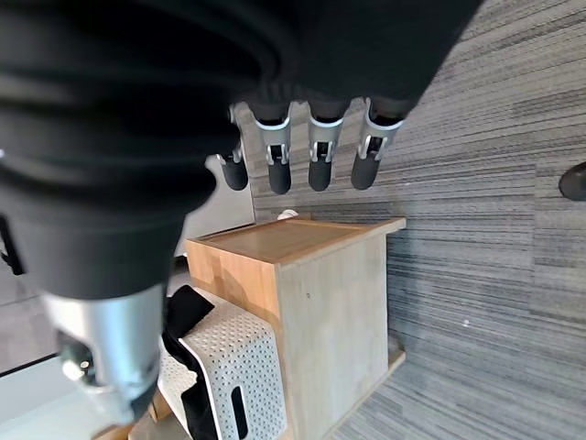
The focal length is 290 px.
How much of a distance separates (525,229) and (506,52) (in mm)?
333

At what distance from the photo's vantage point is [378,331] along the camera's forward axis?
2.338 ft

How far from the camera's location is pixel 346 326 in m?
0.614

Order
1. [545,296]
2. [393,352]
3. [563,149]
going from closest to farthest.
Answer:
[563,149]
[545,296]
[393,352]

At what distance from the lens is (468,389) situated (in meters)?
0.721

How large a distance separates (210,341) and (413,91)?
1.516 feet

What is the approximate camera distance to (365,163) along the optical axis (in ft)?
0.490

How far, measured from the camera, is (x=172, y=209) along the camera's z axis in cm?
6.3

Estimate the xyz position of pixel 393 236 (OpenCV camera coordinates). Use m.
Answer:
(0.310, 0.006, 0.786)

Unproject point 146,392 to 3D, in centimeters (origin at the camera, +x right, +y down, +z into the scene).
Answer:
(-4.1, 5.0, 9.1)

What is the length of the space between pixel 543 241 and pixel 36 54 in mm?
743

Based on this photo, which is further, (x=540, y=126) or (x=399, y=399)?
(x=399, y=399)

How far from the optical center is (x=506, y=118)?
54.8 centimetres

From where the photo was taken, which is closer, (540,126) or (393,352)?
(540,126)

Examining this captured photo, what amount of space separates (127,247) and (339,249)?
0.526 metres

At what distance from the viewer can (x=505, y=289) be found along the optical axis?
616mm

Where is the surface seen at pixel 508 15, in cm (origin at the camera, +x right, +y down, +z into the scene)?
(41.2, -39.3, 51.1)

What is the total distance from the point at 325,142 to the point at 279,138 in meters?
0.024

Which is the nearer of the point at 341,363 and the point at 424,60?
the point at 424,60

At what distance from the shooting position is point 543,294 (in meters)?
0.568

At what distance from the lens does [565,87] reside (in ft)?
1.566

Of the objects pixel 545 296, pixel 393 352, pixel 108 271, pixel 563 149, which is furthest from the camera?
pixel 393 352

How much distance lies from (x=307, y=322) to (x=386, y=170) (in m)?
0.458
